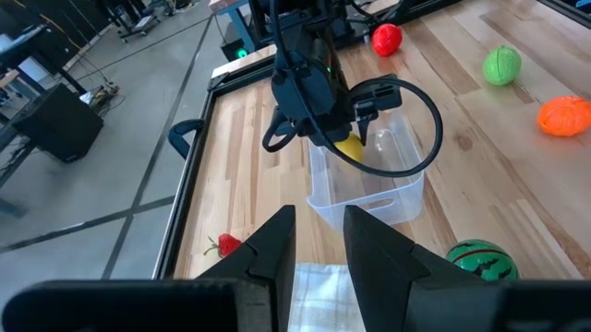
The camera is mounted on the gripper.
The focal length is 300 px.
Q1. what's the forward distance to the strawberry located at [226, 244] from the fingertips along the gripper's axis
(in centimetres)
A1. The approach depth from the fingertips to the strawberry located at [226, 244] is about 29.3 centimetres.

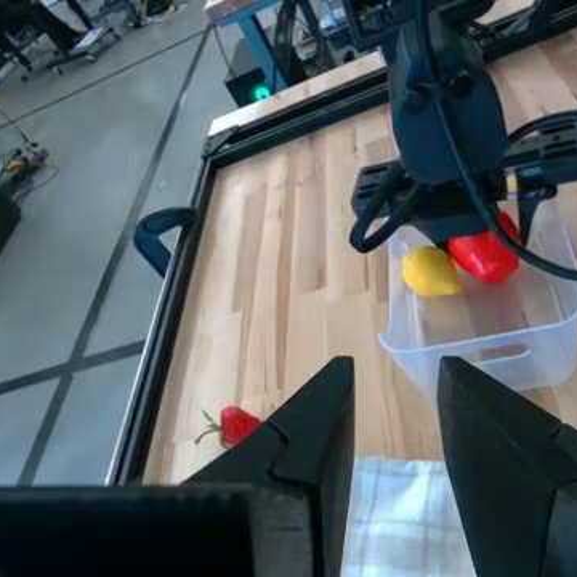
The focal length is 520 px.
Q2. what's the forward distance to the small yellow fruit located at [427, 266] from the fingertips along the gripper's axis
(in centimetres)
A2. The approach depth from the fingertips to the small yellow fruit located at [427, 266] is about 34.8 centimetres.

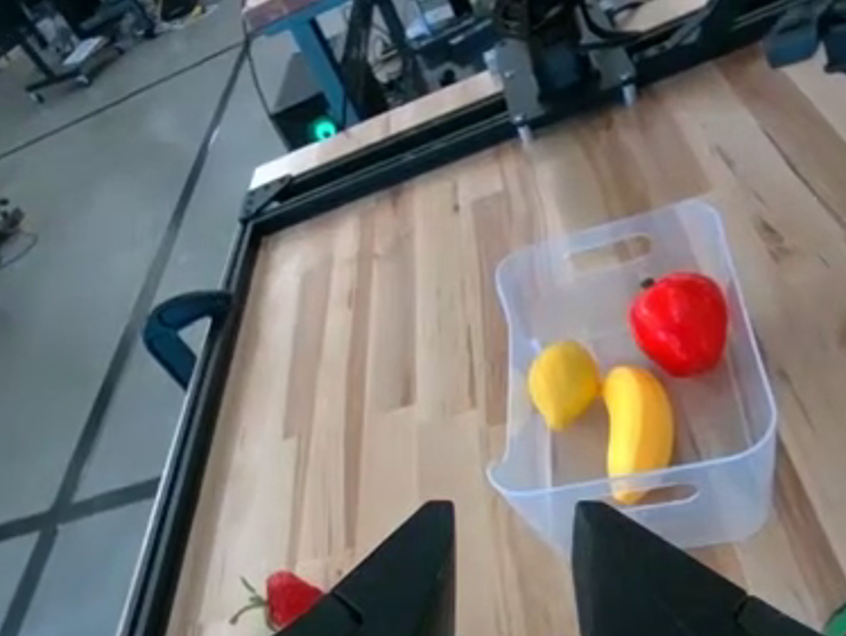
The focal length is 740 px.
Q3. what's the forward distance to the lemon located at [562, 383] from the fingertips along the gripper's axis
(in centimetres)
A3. The approach depth from the fingertips to the lemon located at [562, 383] is about 35.0 centimetres.

